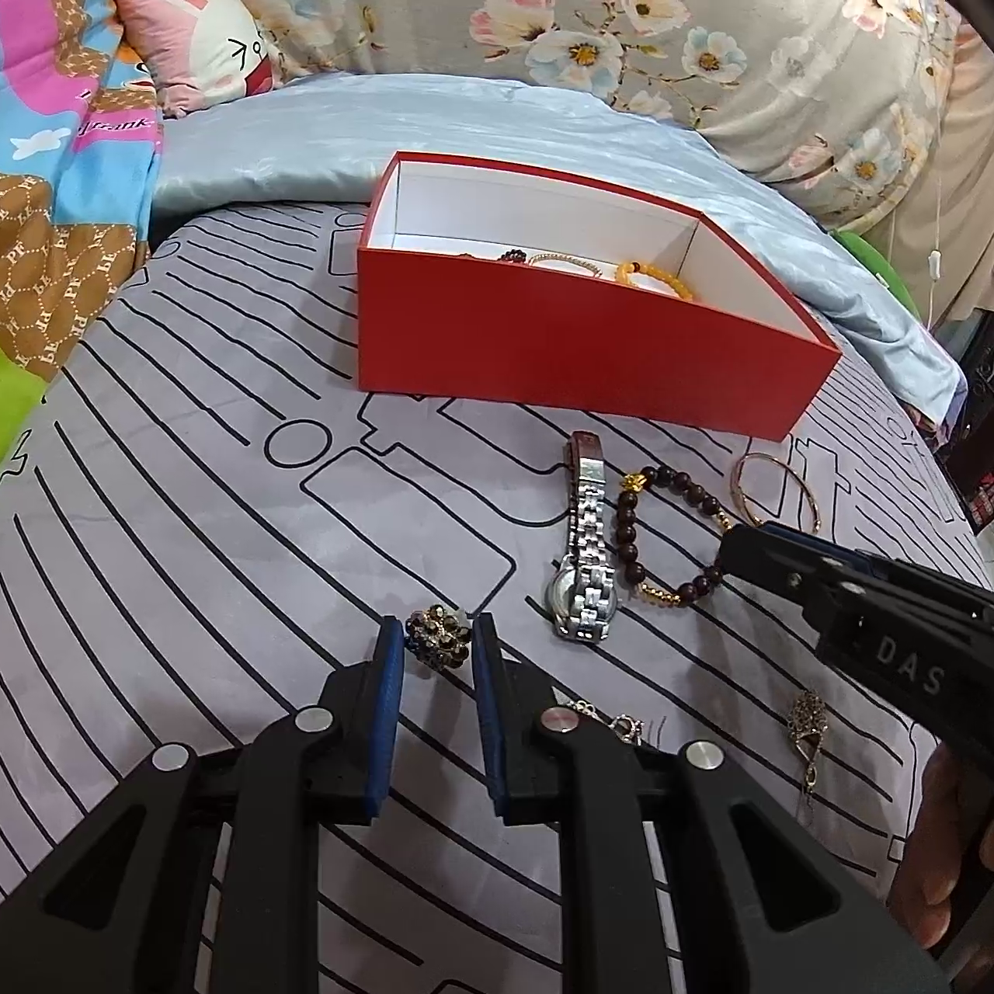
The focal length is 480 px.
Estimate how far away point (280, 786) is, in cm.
6.2
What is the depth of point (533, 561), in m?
0.159
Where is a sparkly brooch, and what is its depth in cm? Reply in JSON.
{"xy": [437, 639], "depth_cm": 13.0}
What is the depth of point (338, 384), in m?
0.198
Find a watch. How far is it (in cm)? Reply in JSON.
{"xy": [587, 544], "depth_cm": 16.0}
